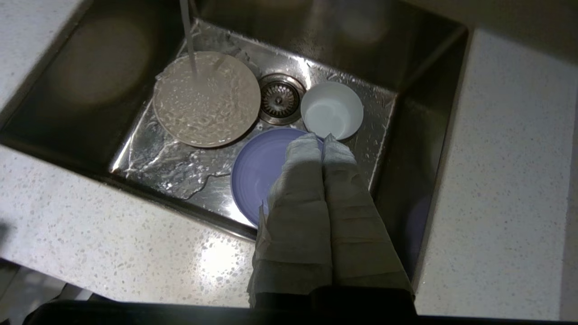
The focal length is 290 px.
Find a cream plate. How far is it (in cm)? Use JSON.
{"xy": [207, 98], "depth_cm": 55.4}
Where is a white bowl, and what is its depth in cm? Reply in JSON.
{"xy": [332, 110], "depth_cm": 59.2}
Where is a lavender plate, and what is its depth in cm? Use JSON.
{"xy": [259, 165], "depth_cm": 53.0}
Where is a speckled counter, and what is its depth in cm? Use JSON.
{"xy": [90, 216], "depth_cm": 29.5}
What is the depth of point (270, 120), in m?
0.580
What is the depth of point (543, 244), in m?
0.335
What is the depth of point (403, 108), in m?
0.571
